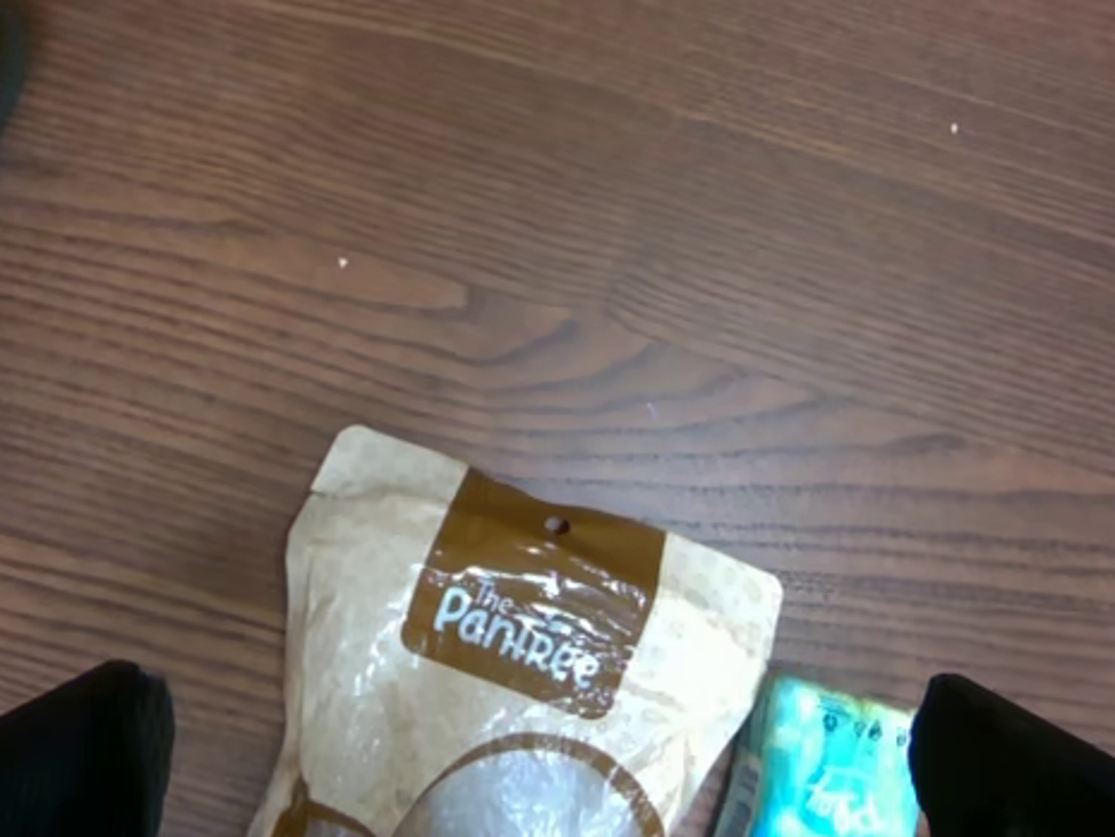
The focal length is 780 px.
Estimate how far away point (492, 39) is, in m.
0.29
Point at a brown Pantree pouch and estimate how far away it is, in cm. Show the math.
Position in the image: (528, 643)
Edge pixels: (289, 640), (699, 782)
Apparent size = sqrt((699 - 289)^2 + (782 - 640)^2) = 434 px
Real size: about 13.2 cm
Distance from the camera = focal length * real size / apparent size = 780 * 13.2 / 434 = 23.7 cm
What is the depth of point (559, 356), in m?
0.27
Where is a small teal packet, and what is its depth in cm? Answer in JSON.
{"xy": [823, 807], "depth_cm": 22.9}
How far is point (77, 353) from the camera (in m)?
0.26
